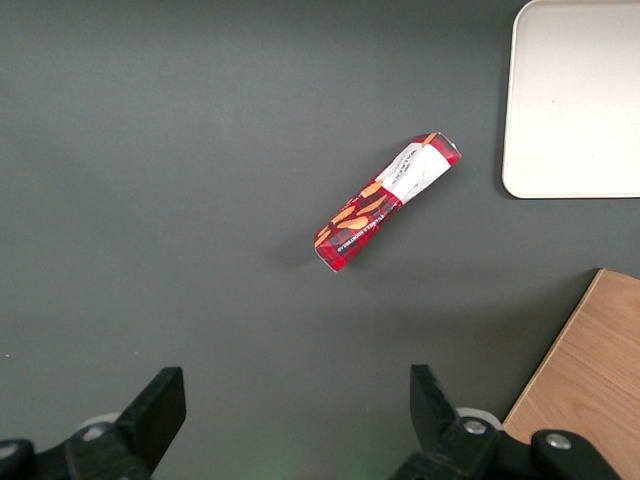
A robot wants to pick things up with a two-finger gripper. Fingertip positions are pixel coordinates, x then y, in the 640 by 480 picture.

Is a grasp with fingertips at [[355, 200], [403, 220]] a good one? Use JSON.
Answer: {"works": true}

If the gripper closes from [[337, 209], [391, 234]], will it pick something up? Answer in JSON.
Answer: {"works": true}

